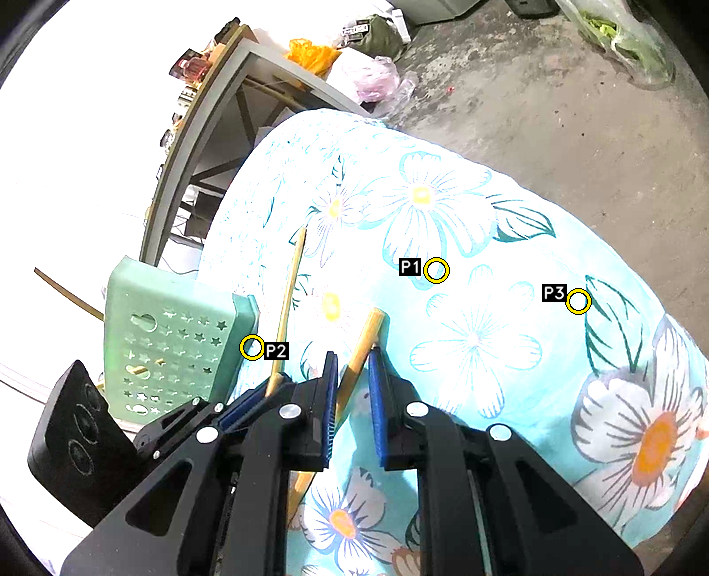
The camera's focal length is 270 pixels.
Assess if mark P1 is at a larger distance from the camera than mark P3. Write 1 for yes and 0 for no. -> 1
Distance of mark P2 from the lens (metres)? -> About 0.224 m
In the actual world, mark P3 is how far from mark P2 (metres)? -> About 0.228 m
